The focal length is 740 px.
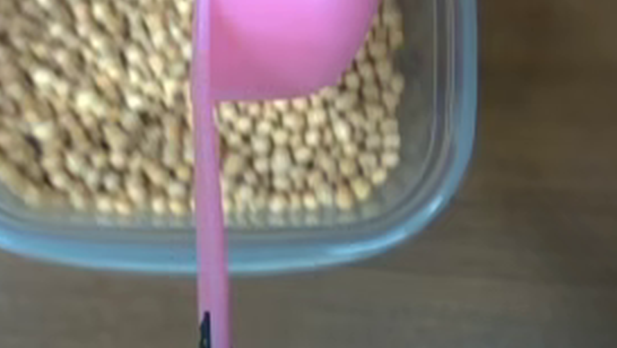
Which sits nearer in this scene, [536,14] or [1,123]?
[1,123]

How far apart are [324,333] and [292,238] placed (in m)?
0.086

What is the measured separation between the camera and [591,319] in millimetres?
305

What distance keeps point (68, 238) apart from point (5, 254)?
81mm

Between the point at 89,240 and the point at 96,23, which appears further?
the point at 96,23

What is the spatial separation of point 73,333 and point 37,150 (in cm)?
8.0

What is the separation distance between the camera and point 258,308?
0.279 m

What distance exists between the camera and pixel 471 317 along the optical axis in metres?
0.296

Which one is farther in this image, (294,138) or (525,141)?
(525,141)

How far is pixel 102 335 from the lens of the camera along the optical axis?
268 mm

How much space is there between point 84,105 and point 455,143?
0.116 m

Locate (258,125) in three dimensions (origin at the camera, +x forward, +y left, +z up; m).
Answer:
(0.240, 0.017, 0.016)

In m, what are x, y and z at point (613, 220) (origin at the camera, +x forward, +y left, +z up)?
(0.306, -0.120, -0.018)

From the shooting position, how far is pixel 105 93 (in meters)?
0.232

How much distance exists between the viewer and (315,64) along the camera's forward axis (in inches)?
4.37

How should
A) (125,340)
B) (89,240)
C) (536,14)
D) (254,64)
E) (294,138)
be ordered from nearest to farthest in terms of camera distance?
(254,64)
(89,240)
(294,138)
(125,340)
(536,14)

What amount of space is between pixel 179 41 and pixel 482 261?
5.76 inches

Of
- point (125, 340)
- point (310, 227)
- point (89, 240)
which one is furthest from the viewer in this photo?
point (125, 340)

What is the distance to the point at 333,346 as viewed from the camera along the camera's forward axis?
28.6 cm

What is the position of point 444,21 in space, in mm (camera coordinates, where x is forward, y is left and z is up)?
(220, -40, 45)

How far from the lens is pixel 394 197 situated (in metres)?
0.224

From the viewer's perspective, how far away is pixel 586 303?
0.305 meters

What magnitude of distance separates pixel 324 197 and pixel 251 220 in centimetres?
2.4
